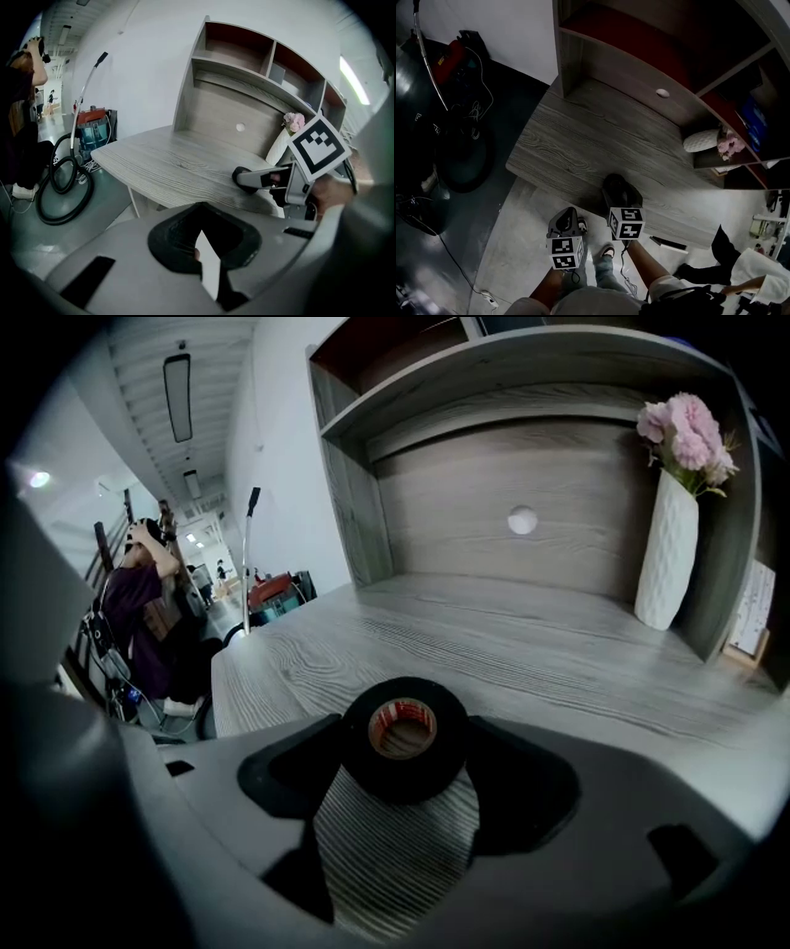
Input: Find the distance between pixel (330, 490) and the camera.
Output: around 0.305 m
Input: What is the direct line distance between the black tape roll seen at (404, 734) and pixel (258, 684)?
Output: around 0.183 m
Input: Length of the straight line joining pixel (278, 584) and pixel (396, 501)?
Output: around 0.889 m
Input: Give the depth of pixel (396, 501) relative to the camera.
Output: around 0.382 m
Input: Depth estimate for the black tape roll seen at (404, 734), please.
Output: around 0.111 m
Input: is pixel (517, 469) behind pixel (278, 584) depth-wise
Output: nope
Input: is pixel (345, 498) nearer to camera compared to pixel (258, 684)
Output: nope
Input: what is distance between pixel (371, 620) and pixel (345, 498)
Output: around 0.269 m
